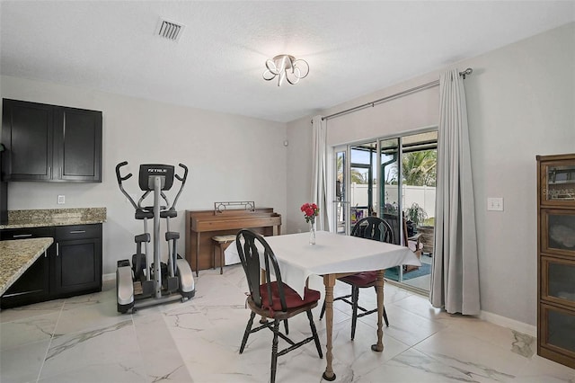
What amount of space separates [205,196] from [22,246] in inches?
118

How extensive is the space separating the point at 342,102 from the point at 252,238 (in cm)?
316

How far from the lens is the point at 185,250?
4.48 m

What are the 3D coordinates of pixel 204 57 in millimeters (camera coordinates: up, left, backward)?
(1390, 860, -2838)

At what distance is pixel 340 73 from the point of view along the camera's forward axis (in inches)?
128

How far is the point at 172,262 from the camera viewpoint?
3.20 m

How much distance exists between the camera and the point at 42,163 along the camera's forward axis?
10.8 ft

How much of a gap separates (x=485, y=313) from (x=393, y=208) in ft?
4.93

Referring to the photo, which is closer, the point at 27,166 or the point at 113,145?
the point at 27,166

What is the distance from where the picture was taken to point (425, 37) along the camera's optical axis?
2477 millimetres

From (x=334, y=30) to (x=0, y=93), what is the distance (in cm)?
397

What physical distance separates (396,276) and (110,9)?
4212 millimetres

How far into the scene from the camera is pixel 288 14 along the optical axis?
7.10 ft

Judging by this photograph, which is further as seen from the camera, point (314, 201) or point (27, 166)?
point (314, 201)

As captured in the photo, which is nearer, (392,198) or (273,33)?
(273,33)

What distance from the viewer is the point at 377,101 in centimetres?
375

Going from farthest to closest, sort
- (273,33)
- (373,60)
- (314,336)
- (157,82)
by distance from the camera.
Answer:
(157,82) > (373,60) > (273,33) > (314,336)

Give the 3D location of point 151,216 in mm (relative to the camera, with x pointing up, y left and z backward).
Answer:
(-280, 1544, -3111)

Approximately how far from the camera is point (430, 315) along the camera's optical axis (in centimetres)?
281

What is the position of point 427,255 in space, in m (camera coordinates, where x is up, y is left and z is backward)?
(-0.88, -1.92, -3.77)

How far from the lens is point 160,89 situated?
377cm

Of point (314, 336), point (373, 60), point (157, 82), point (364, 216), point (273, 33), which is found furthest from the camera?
point (364, 216)

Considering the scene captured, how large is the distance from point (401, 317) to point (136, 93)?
443 centimetres
